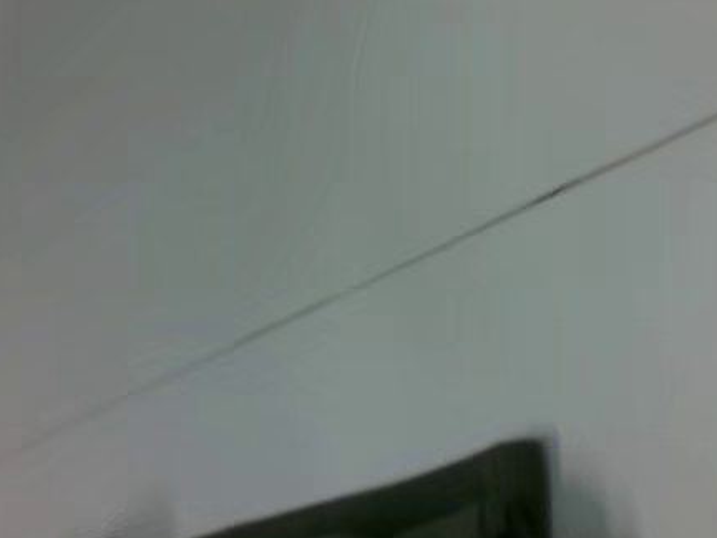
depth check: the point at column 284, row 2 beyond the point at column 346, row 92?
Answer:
Yes
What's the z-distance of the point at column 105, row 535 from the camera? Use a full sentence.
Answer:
The point at column 105, row 535 lies at roughly 412 mm from the camera.
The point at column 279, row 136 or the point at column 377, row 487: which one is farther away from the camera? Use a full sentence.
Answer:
Of the point at column 279, row 136 and the point at column 377, row 487, the one sitting further away is the point at column 279, row 136.
